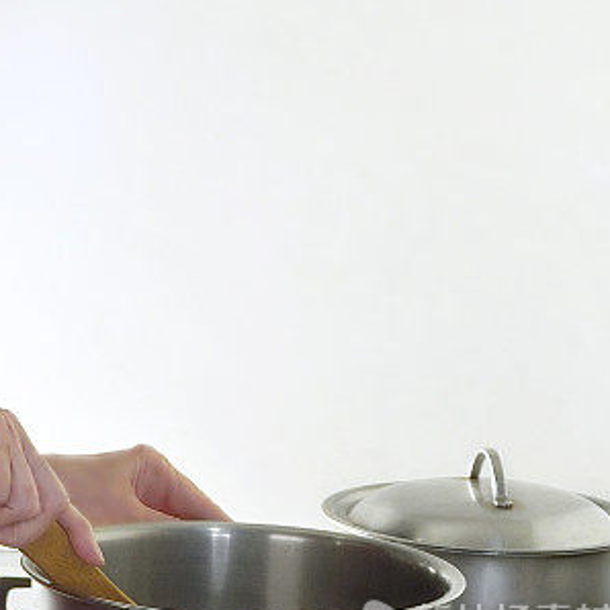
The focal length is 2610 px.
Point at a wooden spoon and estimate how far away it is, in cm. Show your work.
Position in the image: (70, 568)
Opposite edges: (31, 541), (129, 602)
Span in pixels = √((129 - 31)² + (602 - 541)²) = 115 px
Real span ≈ 6.5 cm
Distance = focal length × real span / span in pixels = 2610 × 6.5 / 115 = 147.5 cm
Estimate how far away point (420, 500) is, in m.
1.772
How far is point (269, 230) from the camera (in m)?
2.200
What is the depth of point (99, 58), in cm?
213.1
